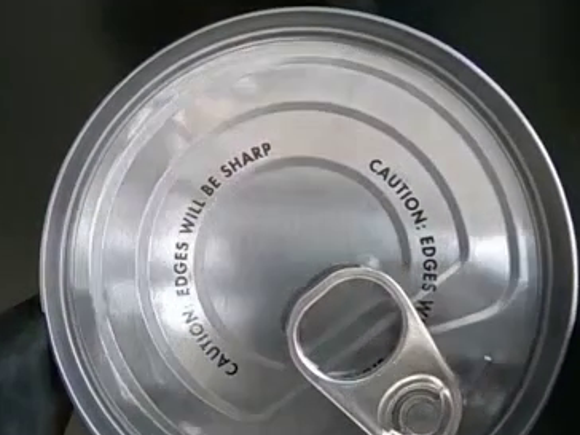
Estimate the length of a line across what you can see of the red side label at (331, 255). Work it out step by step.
Real span ≈ 8.4 cm
Edge pixels: (40, 255), (576, 255)
Span in pixels = 576 - 40 = 536 px
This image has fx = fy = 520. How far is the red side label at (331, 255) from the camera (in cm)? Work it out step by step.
Distance from the camera = focal length × real span / span in pixels = 520 × 8.4 / 536 = 8.1 cm
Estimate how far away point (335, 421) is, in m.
0.083
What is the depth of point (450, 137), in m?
0.083
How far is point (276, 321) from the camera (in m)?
0.085
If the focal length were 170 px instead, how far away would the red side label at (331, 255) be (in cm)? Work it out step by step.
Distance from the camera = focal length × real span / span in pixels = 170 × 8.4 / 536 = 2.7 cm
